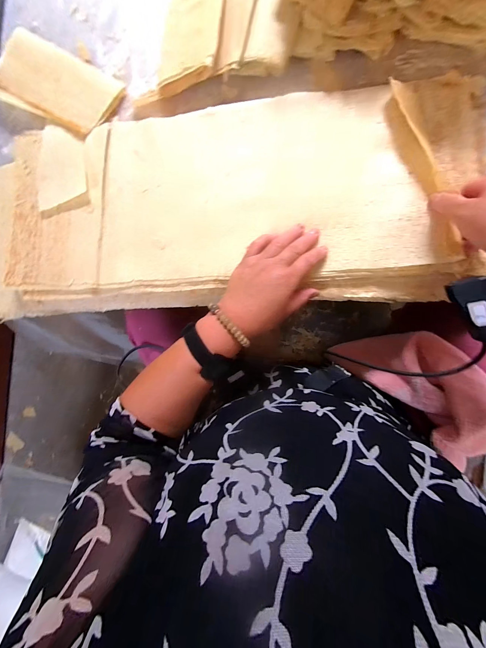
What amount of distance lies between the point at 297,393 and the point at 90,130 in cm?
51.5

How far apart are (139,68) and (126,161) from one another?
177 millimetres

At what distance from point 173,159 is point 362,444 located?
0.442 metres

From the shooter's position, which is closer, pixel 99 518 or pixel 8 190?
pixel 99 518

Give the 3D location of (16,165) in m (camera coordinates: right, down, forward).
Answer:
(-0.382, -0.267, 0.385)

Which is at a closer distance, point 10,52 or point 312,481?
point 312,481

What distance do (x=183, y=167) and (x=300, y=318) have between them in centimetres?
60.3

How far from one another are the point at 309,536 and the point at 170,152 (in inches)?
18.81

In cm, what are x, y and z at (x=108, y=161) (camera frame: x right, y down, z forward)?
(-21.5, -26.0, 37.5)

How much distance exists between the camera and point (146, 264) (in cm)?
36.6

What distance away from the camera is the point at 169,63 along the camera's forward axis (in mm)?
367

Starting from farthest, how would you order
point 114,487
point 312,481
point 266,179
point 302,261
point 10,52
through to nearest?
point 10,52 > point 266,179 > point 302,261 > point 114,487 > point 312,481

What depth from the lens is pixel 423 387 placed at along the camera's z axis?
399mm

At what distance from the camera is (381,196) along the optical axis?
351 mm

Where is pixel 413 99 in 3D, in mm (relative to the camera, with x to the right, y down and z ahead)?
(233, -312, 350)

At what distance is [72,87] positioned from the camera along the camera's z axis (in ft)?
1.281

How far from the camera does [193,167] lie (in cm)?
37.0

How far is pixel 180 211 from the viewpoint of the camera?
37.1 cm

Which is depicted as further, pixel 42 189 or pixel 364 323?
pixel 364 323

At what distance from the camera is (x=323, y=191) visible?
356 mm

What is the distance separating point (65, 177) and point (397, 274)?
518mm

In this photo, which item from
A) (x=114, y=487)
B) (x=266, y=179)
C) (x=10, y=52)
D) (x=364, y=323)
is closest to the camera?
(x=114, y=487)

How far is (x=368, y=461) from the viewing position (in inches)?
9.02
